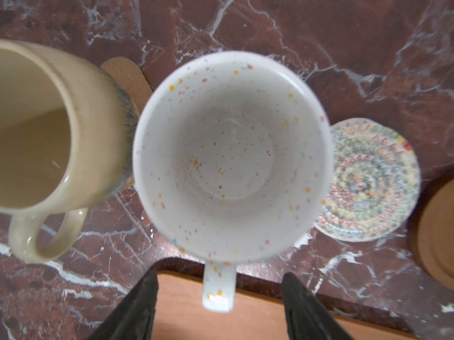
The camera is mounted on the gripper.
<question>how far is the hand from the white speckled mug at pixel (232, 153) at the finger tips
A: 0.105 meters B: 0.173 meters</question>
<answer>A: 0.105 meters</answer>
